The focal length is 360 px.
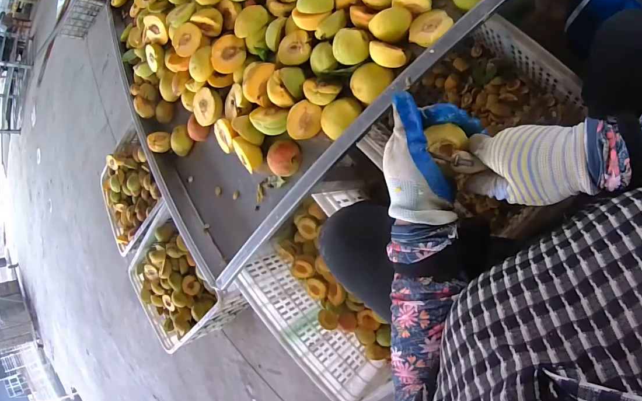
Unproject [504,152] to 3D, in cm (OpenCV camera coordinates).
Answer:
(16.4, -4.4, 29.2)

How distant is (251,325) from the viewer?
1340 millimetres

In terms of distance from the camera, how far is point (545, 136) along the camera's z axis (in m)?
0.27

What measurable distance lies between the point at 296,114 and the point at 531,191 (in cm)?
37.1

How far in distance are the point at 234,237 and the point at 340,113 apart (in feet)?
1.13

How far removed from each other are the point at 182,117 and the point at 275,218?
17.07 inches

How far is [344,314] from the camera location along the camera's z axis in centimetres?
98.1

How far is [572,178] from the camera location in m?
0.25

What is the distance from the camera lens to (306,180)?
537mm

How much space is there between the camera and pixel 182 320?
1.16 meters

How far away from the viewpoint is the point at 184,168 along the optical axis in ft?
2.59

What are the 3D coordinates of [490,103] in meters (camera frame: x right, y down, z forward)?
(0.377, -0.223, 0.730)

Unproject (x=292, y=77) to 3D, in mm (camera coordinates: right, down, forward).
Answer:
(-52, -191, 552)

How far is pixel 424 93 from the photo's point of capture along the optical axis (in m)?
0.88

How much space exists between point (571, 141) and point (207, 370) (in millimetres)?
1721

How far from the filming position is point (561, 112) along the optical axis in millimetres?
638

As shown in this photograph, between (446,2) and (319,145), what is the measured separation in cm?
30.4
